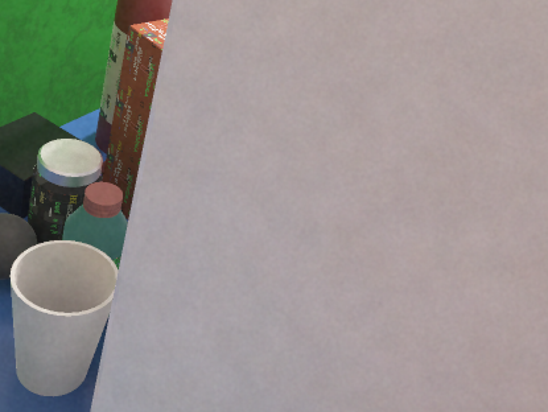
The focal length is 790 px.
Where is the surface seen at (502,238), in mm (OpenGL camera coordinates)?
(110, -15, -383)

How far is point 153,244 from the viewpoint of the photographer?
41.9cm

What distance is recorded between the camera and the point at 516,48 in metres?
0.33

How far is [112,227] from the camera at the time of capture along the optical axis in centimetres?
63.0

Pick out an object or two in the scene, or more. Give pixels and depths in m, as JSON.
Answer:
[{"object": "cup", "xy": [57, 336], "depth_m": 0.560}, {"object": "box", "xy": [9, 160], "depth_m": 0.742}, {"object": "jar", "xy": [61, 185], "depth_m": 0.667}]

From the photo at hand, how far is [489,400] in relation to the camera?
1.463 feet

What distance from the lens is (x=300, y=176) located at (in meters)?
0.38

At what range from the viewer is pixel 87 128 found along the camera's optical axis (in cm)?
90.2

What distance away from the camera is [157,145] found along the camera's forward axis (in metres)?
0.38

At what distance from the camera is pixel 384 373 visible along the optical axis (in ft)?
1.46
